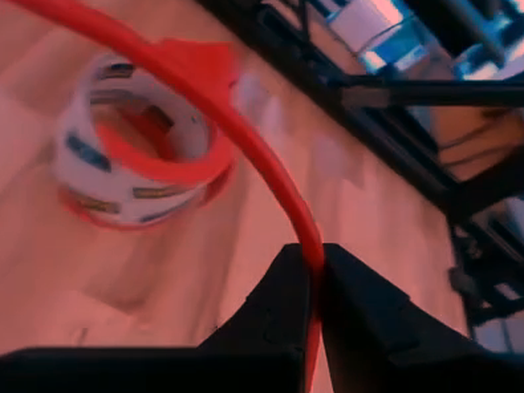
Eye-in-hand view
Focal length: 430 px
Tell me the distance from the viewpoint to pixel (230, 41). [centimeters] 40.3 cm
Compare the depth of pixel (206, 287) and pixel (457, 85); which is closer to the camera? pixel (206, 287)
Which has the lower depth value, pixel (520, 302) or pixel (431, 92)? pixel (431, 92)
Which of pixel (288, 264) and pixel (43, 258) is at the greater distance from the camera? pixel (43, 258)
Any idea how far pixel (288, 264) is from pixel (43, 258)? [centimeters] 15.5 cm
